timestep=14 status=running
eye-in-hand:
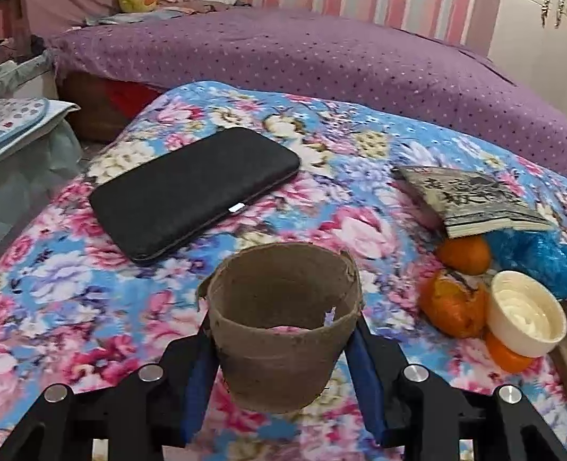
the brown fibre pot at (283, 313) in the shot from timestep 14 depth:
12.4 cm
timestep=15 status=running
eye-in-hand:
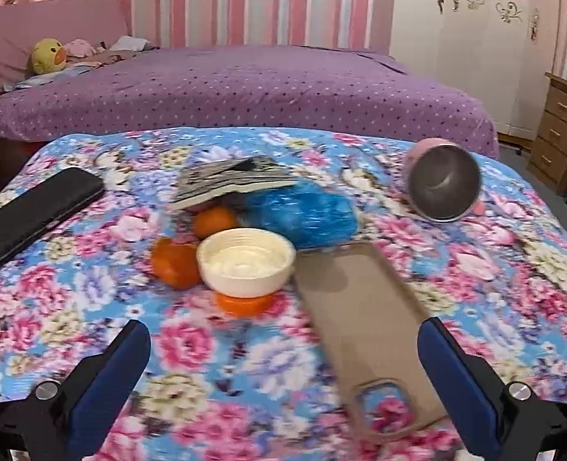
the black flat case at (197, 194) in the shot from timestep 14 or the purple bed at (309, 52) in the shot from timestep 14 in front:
The black flat case
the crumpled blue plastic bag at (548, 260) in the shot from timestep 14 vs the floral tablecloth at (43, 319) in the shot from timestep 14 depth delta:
2.7 cm
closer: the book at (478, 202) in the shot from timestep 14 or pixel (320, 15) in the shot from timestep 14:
The book at (478, 202) in the shot from timestep 14
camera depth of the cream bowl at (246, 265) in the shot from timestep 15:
20.8 cm
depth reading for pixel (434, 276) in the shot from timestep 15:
23.3 cm
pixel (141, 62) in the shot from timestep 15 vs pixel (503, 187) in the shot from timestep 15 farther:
Pixel (141, 62) in the shot from timestep 15
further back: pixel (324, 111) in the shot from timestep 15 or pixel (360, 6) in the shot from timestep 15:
Pixel (360, 6) in the shot from timestep 15
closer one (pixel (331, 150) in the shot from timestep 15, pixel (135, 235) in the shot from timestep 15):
Pixel (135, 235) in the shot from timestep 15
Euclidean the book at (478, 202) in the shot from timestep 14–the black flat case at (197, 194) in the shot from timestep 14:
19.0 cm
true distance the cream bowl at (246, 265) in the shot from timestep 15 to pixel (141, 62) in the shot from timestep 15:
168.3 cm
